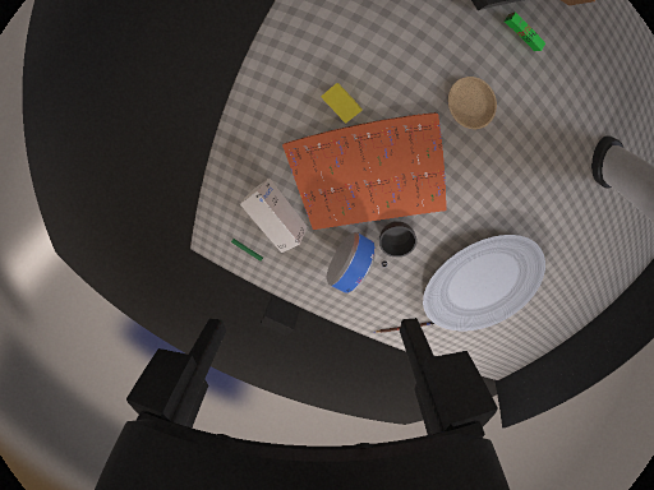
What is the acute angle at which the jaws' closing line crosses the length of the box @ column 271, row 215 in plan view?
58 degrees
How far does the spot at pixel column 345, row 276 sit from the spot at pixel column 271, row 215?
13cm
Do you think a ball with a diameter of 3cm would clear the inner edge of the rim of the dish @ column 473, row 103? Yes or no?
yes
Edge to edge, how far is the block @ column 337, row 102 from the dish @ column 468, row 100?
10cm
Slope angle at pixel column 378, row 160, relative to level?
0 degrees
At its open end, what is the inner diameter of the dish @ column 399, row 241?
5cm
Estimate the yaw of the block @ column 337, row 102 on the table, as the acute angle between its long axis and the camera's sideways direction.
48 degrees
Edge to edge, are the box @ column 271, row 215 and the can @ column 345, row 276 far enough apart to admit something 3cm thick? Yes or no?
yes
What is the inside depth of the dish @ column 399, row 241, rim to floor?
2cm
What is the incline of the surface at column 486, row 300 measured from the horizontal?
2 degrees
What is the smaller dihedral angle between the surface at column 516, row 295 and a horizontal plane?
22 degrees
